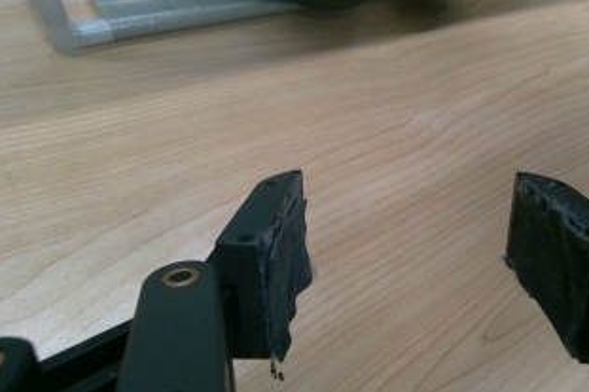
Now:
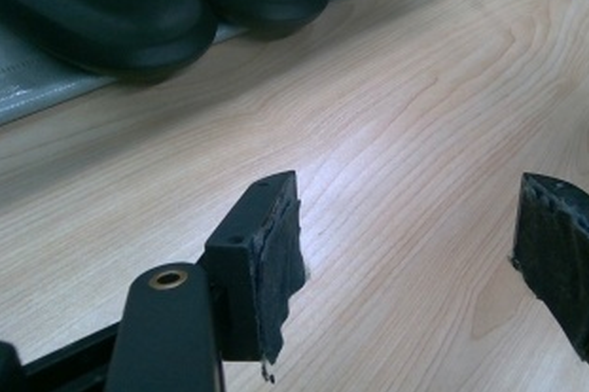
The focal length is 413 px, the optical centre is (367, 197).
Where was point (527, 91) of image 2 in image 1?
out of view
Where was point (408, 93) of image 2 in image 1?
[521, 76]
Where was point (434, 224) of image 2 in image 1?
hidden
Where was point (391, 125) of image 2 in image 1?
[502, 98]
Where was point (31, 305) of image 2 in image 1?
[215, 155]
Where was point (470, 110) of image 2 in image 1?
[575, 104]
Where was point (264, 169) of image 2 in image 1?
[393, 105]
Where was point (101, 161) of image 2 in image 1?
[272, 68]
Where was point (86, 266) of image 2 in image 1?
[254, 139]
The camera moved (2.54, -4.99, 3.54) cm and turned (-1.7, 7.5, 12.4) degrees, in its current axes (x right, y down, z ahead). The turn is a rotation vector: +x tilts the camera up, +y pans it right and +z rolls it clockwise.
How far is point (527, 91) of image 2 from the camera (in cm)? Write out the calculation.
Match in image 1: out of view, so can't triangulate
Estimated depth ~ 35.3 cm
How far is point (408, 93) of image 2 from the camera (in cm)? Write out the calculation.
Match in image 1: (521, 76)
Lens distortion: small
With the camera's turn undone = (521, 76) rotated by (1.7, -7.5, -12.4) degrees = (434, 43)
Parallax in y = 43 - 93 = -50 px
Pixels from centre = 43 - 197 = -154 px
Depth = (focal length * move down - pixels from centre * move ahead) / parallax = (413 * (-4.99) - (-154) * 3.54) / (-50) = (-2060.87 - (-545.16)) / (-50) = -1515.71 / (-50) = 30.3 cm
